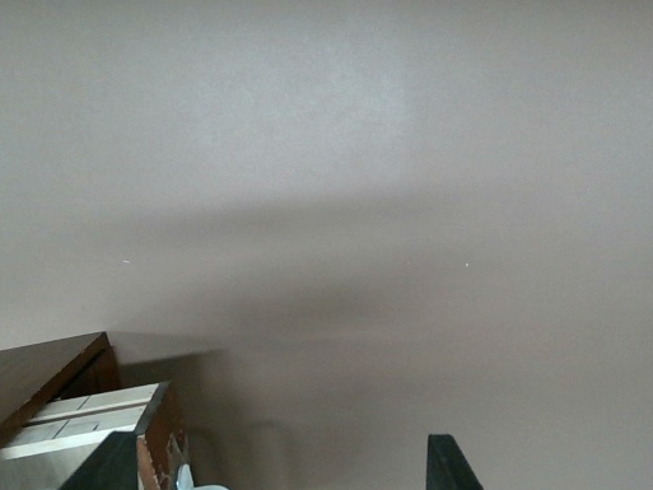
In the real scene, point (390, 371) and point (353, 488) are separated by 14.5 cm, point to point.
The Euclidean distance from point (547, 246) to point (386, 172) measures 17.9 cm.
Point (547, 246) lies at roughly 49.4 cm from the camera.
Measured from the camera, point (390, 371) is 51.1 cm away.
The camera's distance to point (341, 115) comes out to 46.0 cm.
Point (353, 488) sits 53.7 cm from the camera.
The actual distance between point (480, 133) and point (341, 115) is close to 13.2 cm.
